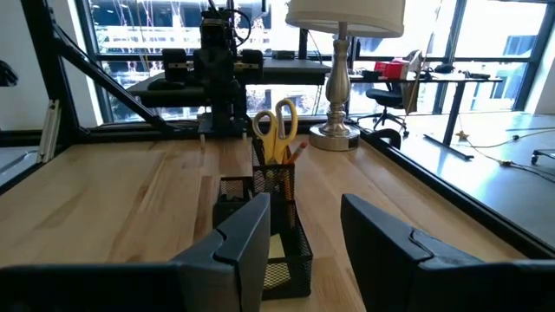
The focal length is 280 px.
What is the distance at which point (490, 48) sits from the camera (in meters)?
3.94

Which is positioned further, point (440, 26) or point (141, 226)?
point (440, 26)

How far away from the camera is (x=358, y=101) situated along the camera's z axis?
3.57 m

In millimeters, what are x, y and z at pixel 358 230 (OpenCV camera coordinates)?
(23, 23, 88)

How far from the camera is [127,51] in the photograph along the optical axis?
308.0 centimetres

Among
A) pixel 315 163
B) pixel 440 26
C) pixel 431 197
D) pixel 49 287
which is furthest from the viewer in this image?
pixel 440 26

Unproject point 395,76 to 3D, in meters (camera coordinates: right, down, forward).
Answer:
(1.016, -0.729, 2.546)

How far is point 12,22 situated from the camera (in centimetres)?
241.5

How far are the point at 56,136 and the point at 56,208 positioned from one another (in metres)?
0.28

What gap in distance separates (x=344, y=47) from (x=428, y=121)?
3.56 meters

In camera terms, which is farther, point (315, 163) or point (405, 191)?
point (315, 163)

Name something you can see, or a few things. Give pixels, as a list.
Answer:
- organizer (275, 226)

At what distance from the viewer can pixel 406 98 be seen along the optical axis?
311.0 centimetres

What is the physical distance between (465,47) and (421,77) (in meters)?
1.79

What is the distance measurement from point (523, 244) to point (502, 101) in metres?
5.10

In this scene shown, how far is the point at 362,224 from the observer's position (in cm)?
8.4

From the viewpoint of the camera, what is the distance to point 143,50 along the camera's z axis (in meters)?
3.10

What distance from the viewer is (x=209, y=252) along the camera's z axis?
0.200 feet
